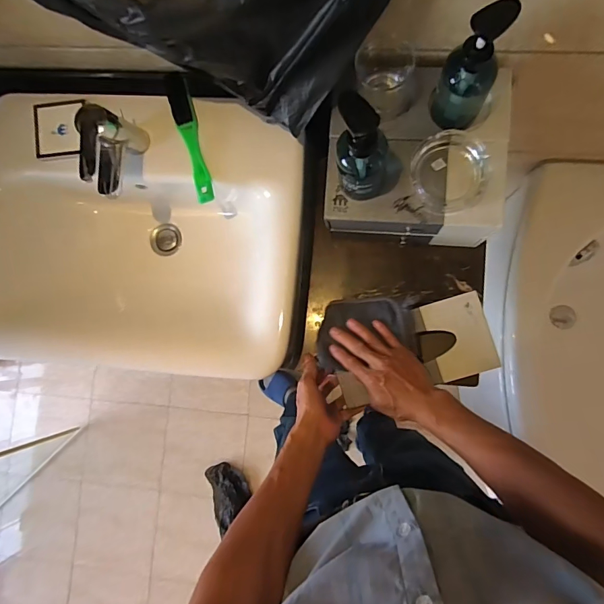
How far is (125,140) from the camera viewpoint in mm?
609

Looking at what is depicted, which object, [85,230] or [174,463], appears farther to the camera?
[174,463]

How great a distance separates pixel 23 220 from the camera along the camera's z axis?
0.725 metres

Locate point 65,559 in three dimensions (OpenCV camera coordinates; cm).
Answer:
(-95.3, 104.2, 168.8)

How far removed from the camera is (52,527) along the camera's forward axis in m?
1.667

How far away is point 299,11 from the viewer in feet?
1.538

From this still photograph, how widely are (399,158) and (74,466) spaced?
5.476 feet

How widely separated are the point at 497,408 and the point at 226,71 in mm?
816

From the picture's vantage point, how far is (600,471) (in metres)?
1.353

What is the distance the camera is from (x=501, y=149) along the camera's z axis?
543mm

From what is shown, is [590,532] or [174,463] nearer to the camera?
[590,532]

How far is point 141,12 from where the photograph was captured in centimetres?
44.0

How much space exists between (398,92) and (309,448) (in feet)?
1.646

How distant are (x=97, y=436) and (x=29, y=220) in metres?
1.055

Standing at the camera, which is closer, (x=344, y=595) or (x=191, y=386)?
(x=344, y=595)

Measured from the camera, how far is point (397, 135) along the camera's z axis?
60.4cm

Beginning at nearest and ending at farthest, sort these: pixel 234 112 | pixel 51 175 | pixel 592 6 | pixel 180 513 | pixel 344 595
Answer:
1. pixel 344 595
2. pixel 592 6
3. pixel 234 112
4. pixel 51 175
5. pixel 180 513

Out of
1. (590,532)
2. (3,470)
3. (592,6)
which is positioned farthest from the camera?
(3,470)

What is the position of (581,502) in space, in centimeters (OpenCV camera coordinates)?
(25.9, 18.6, 36.0)

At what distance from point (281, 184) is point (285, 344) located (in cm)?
24.9

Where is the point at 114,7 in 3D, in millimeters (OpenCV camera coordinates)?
(-198, -313, 449)

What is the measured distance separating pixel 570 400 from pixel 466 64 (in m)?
1.354

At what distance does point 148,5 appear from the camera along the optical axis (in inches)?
17.14
